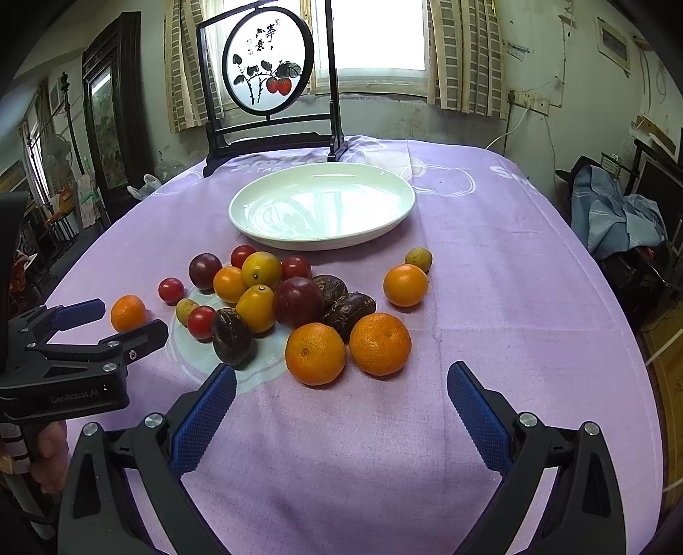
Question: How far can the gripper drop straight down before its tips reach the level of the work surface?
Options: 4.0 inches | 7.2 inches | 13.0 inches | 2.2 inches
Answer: 2.2 inches

